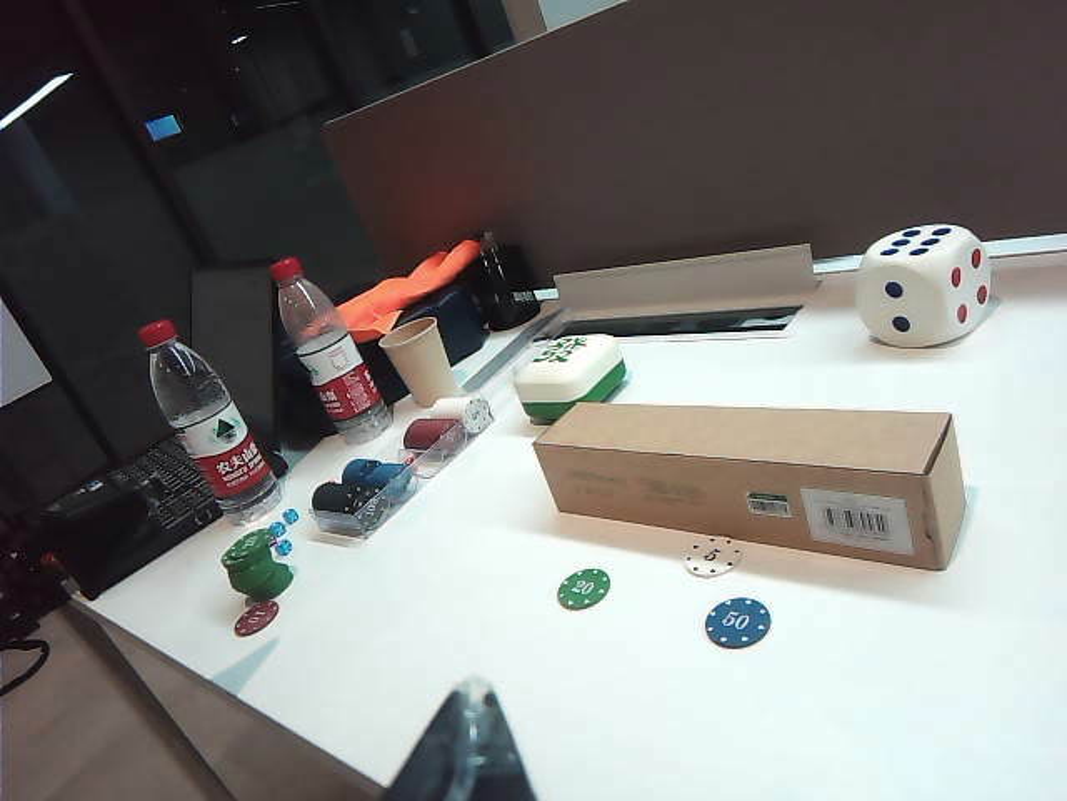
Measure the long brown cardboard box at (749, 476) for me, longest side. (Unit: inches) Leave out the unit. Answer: 11.5
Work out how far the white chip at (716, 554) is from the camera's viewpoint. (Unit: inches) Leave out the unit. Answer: 20.0
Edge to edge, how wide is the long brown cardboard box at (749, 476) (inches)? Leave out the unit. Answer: 3.6
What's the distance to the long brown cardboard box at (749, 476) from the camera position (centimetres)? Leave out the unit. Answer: 48.2
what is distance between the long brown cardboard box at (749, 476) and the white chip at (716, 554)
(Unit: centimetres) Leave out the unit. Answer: 6.2
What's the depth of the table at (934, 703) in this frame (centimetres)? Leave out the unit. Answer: 36.4
